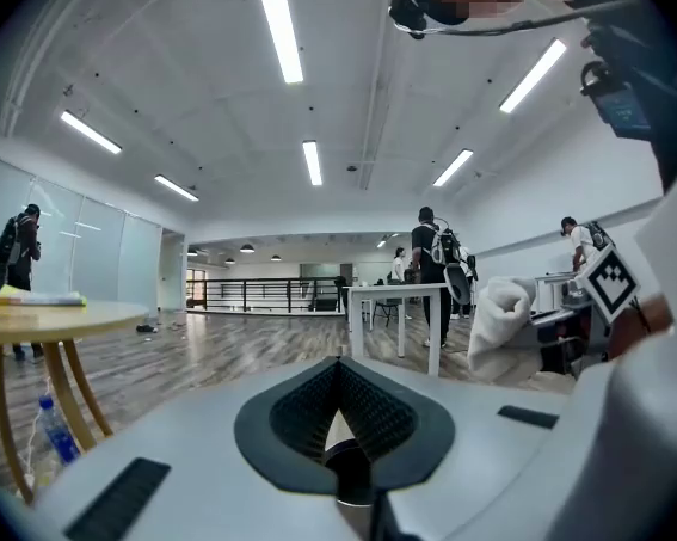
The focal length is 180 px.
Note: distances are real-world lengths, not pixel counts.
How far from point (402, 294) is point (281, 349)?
1.711 metres

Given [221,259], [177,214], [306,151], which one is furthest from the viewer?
[221,259]

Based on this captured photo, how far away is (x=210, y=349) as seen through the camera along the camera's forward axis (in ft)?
6.052

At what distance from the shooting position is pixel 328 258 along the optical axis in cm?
523.1

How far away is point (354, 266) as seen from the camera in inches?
205.25

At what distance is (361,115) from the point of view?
8.358 ft

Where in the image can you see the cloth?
(503, 323)

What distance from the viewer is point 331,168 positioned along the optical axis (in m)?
4.019

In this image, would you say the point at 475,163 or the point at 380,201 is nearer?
the point at 475,163

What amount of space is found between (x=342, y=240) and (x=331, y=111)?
3.312m

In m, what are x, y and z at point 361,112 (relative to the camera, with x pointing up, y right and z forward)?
(2.681, 0.390, 2.494)

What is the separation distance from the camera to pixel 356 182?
4.573 metres

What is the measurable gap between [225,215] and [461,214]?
22.701 ft

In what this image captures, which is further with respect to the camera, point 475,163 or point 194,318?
point 194,318

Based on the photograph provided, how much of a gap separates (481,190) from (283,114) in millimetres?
4760

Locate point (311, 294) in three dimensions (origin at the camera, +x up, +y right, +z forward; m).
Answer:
(-0.659, -0.757, 4.904)

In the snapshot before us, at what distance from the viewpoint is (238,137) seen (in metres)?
2.857

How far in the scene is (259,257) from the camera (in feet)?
17.241
